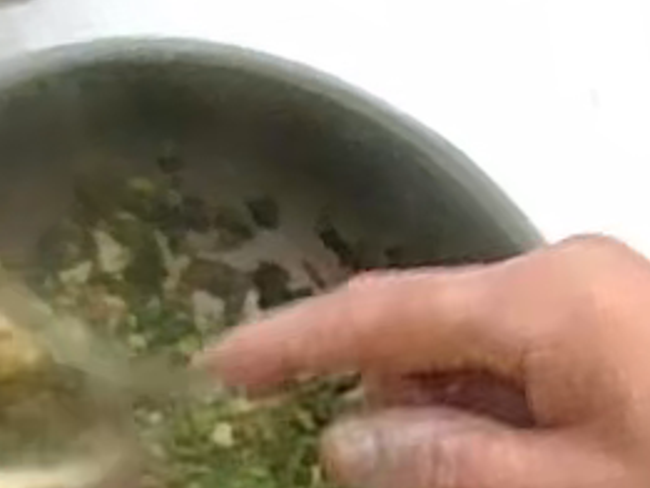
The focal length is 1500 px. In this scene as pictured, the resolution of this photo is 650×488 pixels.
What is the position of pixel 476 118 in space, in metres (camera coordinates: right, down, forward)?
(0.054, -0.046, 0.565)

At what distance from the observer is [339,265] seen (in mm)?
508

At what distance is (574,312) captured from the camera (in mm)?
305

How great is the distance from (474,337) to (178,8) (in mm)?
274

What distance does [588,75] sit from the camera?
569 millimetres

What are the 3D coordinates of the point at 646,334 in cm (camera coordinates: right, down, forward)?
(6.1, 1.8, 30.3)

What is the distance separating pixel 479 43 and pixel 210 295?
0.478ft

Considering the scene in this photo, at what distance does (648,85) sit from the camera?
0.569 m

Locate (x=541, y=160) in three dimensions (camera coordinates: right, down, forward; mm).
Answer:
(77, -30, 564)

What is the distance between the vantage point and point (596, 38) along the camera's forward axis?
57.1 cm

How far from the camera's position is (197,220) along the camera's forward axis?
506 mm

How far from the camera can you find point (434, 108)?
563 mm

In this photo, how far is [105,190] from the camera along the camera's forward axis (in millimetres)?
506

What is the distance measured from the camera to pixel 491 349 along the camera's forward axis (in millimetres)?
311

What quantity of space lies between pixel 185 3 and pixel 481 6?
0.110 meters

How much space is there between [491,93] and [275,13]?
8.5 centimetres

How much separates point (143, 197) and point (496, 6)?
6.26 inches
